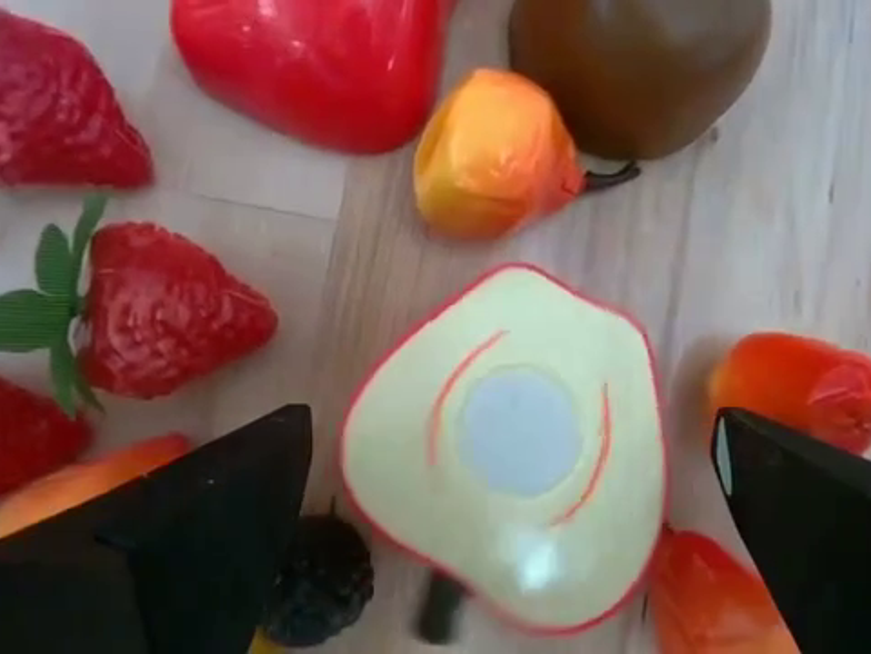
(1) Planning a pinch grasp on the halved fruit at pixel (503, 445): how wide is it? (in meters)
Solution: 0.057
(2) What's the distance to the halved fruit at pixel (503, 445) from the camera position? (in meters)
Solution: 0.100
